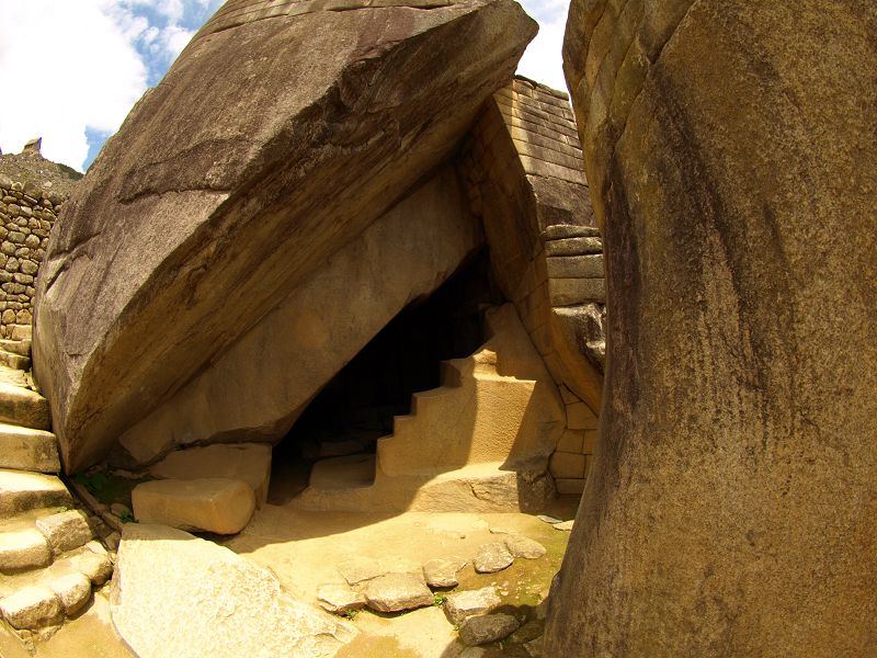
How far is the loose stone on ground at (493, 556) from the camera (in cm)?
327.5
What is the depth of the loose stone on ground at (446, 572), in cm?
317.8
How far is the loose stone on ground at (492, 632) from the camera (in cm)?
255.4
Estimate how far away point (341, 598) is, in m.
2.951
